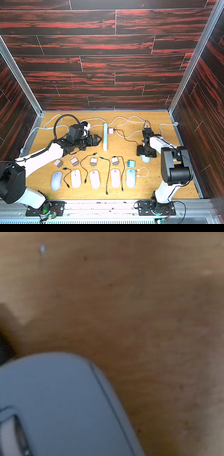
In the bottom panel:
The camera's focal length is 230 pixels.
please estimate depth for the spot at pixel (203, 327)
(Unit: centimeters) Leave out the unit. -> 8.3
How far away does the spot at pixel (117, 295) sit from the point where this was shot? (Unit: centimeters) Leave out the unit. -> 7.6
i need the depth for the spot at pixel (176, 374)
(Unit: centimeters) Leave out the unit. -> 8.6
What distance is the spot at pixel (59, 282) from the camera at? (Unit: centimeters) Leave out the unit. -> 7.3
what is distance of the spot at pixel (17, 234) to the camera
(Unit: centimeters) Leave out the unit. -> 6.8
